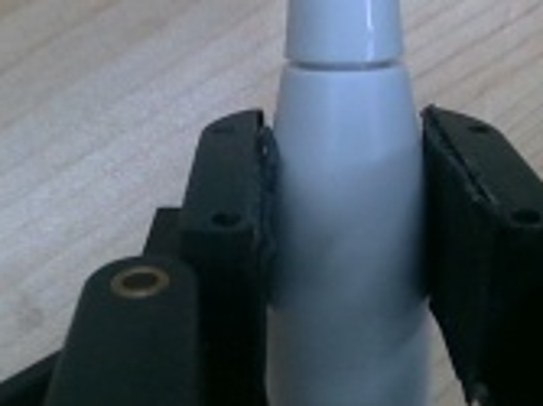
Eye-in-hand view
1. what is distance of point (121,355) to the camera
Roughly 63 mm.
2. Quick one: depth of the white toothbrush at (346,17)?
Roughly 88 mm.
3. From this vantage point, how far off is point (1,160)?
Roughly 154 mm.
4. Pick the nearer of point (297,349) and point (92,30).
Point (297,349).
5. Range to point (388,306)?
Roughly 96 mm.
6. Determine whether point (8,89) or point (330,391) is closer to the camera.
Point (330,391).
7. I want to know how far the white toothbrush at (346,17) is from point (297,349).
Roughly 45 mm.
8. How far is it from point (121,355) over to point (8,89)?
Roughly 110 mm.
